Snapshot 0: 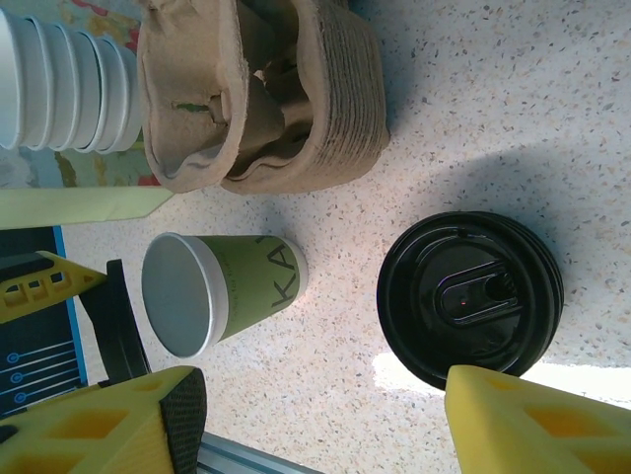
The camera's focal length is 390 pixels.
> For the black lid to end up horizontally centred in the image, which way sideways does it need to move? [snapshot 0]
left
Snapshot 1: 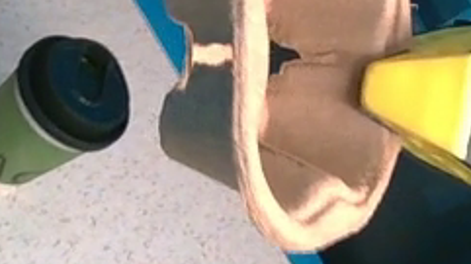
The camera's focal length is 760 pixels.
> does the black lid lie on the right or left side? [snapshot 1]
left
